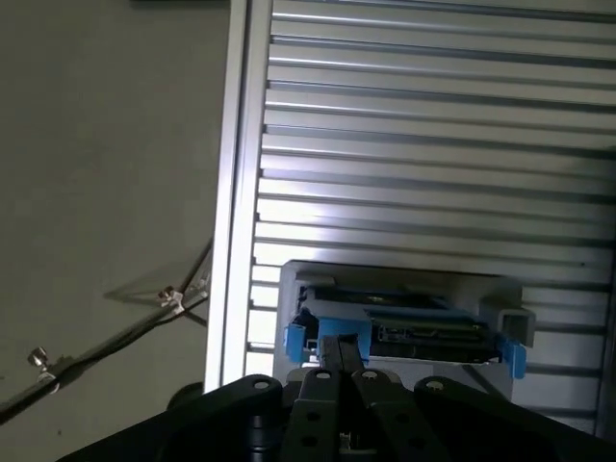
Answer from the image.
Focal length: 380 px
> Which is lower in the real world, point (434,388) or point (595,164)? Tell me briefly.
Point (595,164) is lower.
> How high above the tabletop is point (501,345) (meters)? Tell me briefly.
It's 0.155 meters up.
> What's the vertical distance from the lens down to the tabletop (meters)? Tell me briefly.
It's 0.345 meters up.
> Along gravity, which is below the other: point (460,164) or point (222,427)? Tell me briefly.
It's point (460,164).
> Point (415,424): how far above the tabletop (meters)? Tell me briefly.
Its height is 0.255 meters.
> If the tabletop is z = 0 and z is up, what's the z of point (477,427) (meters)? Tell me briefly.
Its height is 0.244 meters.
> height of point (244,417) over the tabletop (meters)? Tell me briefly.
Its height is 0.243 meters.
